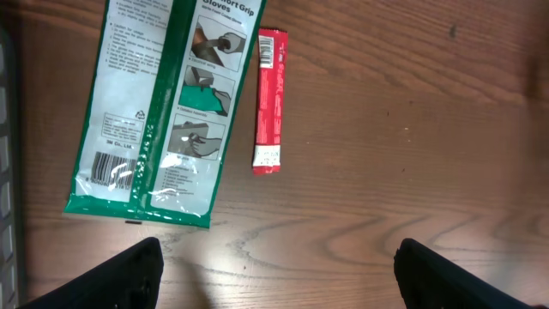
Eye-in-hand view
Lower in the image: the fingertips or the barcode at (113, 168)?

The fingertips

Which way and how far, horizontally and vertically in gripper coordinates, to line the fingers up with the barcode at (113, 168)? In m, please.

0.156 m left, then 0.056 m down

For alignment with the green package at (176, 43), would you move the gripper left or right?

Left

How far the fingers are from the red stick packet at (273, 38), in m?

Roughly 0.252 m

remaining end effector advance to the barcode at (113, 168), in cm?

Roughly 16.1 cm

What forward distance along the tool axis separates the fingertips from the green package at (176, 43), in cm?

Roughly 20.7 cm

